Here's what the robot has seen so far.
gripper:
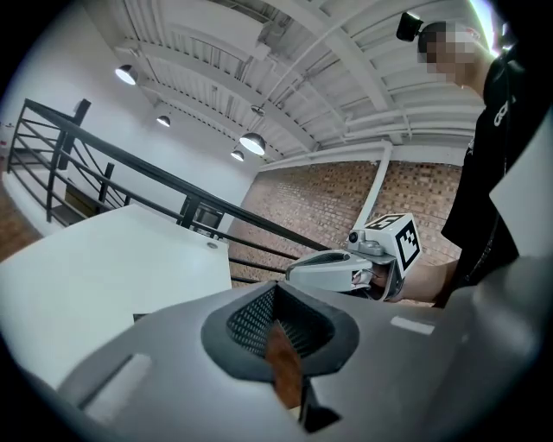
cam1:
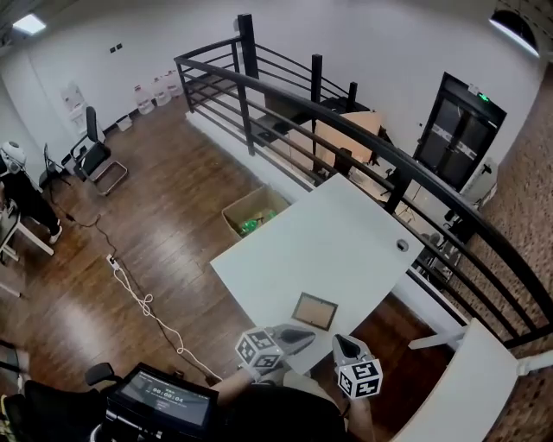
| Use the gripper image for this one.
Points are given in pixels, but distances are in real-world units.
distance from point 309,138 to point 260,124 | 149 centimeters. |
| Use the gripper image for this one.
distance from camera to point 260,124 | 310 centimeters. |
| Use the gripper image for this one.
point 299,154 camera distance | 361 centimeters. |
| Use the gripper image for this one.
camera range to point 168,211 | 72 centimeters. |
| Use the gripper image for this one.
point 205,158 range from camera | 452 centimeters. |
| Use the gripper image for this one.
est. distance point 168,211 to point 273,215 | 260 centimeters. |
